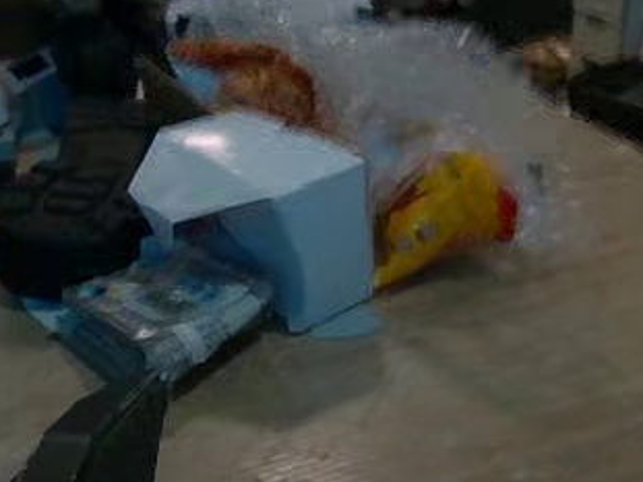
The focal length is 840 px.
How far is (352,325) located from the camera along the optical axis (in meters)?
0.349

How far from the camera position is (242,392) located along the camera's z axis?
31.5cm

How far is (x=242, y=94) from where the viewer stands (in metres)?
0.447

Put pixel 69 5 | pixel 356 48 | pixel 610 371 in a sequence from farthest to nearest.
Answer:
1. pixel 69 5
2. pixel 356 48
3. pixel 610 371

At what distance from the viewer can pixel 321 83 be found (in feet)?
1.401

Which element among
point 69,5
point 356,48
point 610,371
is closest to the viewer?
point 610,371

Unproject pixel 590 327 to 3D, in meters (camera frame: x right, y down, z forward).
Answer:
(0.113, 0.036, 0.345)

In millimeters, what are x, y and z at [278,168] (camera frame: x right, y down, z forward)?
(-17, -28, 333)

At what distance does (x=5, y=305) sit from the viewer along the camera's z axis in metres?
0.381

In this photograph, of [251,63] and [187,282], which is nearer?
[187,282]

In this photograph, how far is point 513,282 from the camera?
0.379 metres

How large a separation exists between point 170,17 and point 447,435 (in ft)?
1.458

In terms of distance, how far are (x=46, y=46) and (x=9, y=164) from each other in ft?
0.288

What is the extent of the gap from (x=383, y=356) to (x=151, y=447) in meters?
0.235

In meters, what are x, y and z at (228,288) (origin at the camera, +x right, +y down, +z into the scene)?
(-0.036, 0.019, 0.326)

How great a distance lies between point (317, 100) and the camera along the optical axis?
0.429m

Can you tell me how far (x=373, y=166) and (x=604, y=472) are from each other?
0.519 ft

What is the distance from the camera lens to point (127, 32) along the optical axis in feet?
1.777

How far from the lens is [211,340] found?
12.24 inches

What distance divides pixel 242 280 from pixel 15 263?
10.4cm

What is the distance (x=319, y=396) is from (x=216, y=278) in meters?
0.063

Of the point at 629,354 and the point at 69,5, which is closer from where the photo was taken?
the point at 629,354

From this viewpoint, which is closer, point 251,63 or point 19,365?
point 19,365
